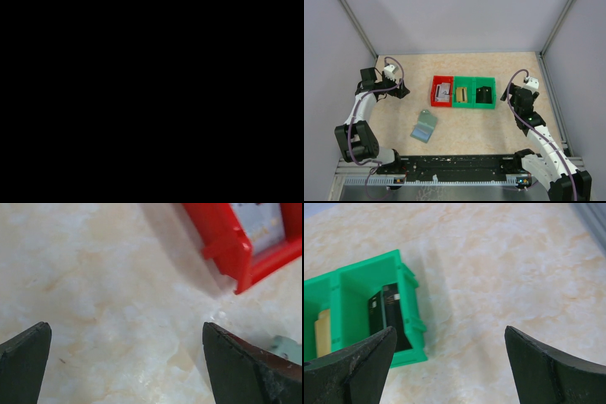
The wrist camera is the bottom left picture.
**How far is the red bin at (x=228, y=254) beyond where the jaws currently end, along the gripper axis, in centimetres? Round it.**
12

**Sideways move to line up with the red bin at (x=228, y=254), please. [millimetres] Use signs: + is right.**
104

